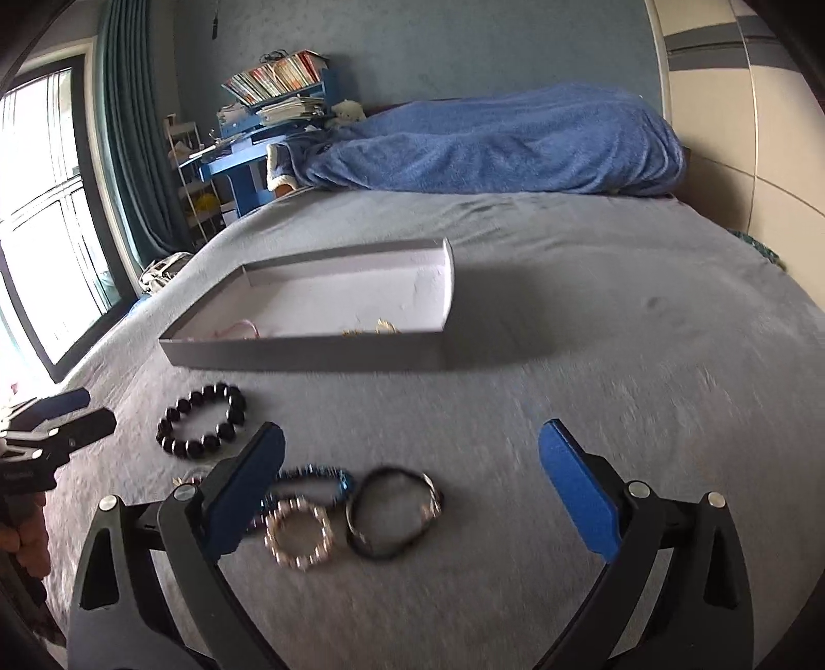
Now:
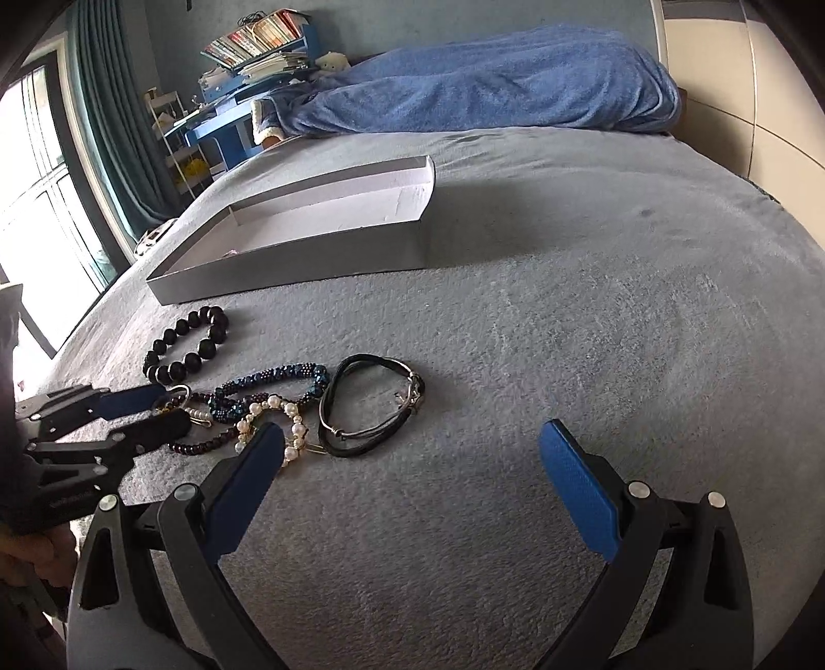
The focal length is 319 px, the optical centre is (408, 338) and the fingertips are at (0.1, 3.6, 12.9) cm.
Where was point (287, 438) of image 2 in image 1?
[317, 540]
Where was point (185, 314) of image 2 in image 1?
[200, 385]
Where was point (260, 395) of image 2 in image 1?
[287, 494]
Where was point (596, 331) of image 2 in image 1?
[600, 444]
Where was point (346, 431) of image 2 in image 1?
[372, 537]
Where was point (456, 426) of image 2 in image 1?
[472, 537]
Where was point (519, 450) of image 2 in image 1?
[526, 559]
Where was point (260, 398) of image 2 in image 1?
[288, 498]
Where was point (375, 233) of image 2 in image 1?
[397, 339]
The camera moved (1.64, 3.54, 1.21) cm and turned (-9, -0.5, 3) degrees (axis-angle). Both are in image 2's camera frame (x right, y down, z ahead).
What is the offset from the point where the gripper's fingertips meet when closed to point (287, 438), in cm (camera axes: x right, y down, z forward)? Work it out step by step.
Same point in image 1: (317, 540)
Lens distortion: too large to triangulate
Depth ~ 13.8 cm
Right of the camera ~ -5.7 cm
Down from the camera ~ 4.8 cm
From the fingertips = (right, down, depth) - fingertips = (-5.7, 4.8, 13.8) - (0.1, 3.6, 12.9) = (-5.8, 1.2, 0.9) cm
Between the fingers? no
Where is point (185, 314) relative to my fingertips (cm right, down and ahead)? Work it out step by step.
Same point in image 1: (200, 385)
Lens distortion: too large to triangulate
Depth ~ 25.0 cm
Right of the camera ~ -21.3 cm
Down from the camera ~ -2.3 cm
From the fingertips = (right, down, depth) - fingertips = (-21.3, -2.3, 25.0) - (0.1, 3.6, 12.9) = (-21.4, -5.9, 12.1) cm
Between the fingers? no
